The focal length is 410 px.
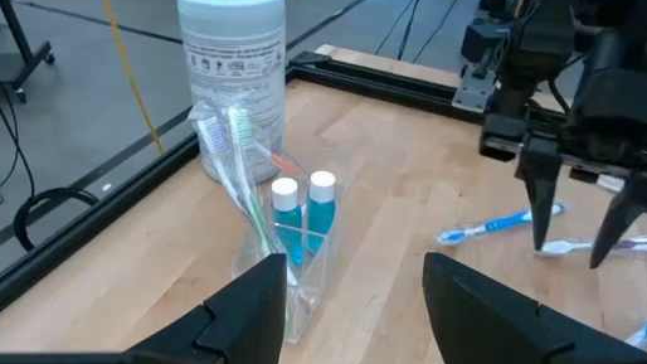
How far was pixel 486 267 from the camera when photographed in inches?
16.36

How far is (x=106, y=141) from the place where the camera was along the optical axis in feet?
6.719

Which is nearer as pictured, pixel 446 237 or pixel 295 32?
pixel 446 237

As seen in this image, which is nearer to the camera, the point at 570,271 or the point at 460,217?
the point at 570,271

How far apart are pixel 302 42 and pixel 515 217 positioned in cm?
293.2

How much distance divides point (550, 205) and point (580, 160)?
0.149 feet

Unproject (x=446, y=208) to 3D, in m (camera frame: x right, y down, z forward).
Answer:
(0.145, 0.032, 0.485)

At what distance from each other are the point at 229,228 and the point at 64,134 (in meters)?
2.075

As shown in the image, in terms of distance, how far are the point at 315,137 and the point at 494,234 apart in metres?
0.272

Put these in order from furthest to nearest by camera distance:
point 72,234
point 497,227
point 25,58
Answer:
point 25,58
point 497,227
point 72,234

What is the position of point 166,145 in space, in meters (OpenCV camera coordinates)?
(-0.786, -0.182, 2.032)

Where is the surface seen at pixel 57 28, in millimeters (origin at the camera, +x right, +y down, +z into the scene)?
(-2099, -1210, 3182)

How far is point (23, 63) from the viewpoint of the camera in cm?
237.4

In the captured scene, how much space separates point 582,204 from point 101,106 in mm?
2458

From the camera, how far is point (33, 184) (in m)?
1.750

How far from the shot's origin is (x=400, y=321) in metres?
0.361

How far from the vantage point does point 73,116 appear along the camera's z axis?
2.215 meters

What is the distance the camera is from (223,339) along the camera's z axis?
0.061 metres

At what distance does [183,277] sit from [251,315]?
0.344 meters

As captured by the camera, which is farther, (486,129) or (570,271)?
(570,271)

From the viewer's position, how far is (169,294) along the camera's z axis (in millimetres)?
370

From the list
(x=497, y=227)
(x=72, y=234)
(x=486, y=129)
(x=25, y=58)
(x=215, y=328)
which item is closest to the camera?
(x=215, y=328)

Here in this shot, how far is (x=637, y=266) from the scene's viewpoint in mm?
428
